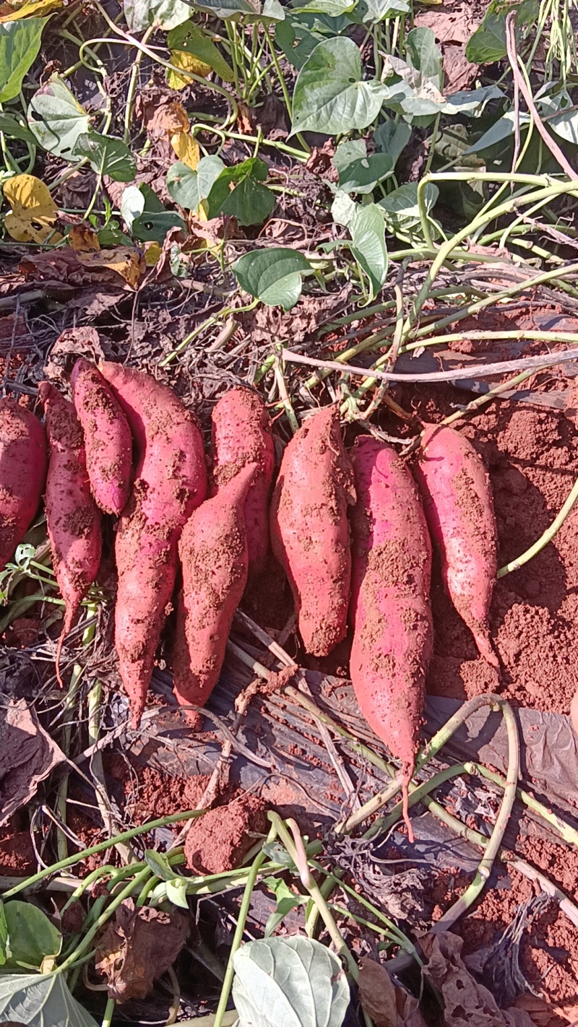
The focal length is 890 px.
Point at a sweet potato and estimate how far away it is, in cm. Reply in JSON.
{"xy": [390, 599], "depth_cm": 56.5}
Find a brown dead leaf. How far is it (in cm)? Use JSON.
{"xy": [139, 948], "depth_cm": 51.8}
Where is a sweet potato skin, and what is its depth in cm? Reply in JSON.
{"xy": [150, 520], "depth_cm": 58.2}
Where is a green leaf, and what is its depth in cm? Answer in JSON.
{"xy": [334, 90], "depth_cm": 64.8}
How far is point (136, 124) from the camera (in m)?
0.788
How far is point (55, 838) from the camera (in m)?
0.565
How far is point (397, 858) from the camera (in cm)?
53.9
